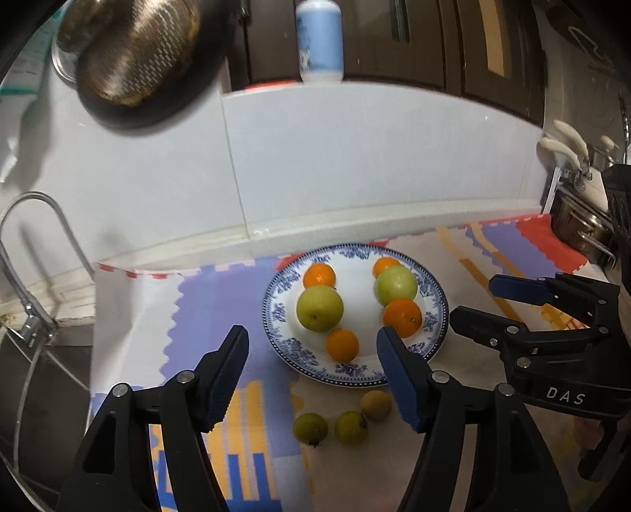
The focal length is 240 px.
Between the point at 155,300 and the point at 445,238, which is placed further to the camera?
the point at 445,238

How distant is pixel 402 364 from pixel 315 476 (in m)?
0.145

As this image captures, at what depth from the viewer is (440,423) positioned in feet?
0.169

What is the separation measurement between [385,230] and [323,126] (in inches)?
7.24

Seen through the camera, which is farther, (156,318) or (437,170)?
(437,170)

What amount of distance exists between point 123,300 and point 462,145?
57.8 centimetres

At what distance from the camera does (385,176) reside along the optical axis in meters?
0.329

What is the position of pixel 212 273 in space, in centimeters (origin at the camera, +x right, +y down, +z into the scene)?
(-14.7, 0.9, 33.7)

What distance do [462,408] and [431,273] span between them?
291mm

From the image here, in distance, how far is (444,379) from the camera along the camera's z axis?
0.230ft

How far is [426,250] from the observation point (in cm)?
35.1

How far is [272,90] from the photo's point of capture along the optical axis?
23.0 centimetres

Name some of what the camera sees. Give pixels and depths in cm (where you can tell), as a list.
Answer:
- glossy white tiled wall (355, 166): 31.2 cm
- curved chrome faucet (31, 305)
- pale blue bottle (318, 39)
- mat (189, 315): 28.7 cm

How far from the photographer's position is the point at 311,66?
22.6cm

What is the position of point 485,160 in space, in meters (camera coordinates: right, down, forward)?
(0.317, -0.197, 0.329)

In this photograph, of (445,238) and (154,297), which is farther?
(445,238)

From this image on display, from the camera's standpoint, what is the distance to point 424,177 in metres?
0.338

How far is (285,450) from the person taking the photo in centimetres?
16.0
